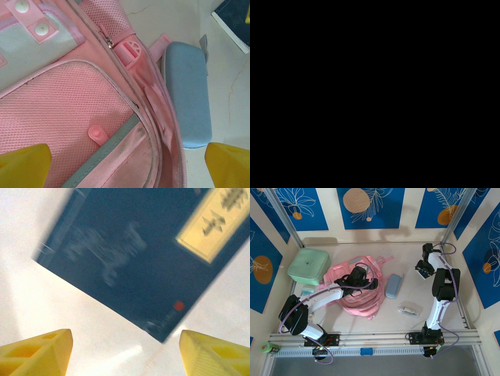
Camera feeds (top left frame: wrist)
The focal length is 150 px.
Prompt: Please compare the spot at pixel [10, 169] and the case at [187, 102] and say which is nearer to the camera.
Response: The spot at pixel [10, 169]

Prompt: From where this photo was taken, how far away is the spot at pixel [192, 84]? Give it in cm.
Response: 24.2 cm

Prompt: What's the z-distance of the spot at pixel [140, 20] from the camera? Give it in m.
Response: 0.289 m

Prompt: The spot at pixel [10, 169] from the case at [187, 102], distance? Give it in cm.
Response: 22.1 cm

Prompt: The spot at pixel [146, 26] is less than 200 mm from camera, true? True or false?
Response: False

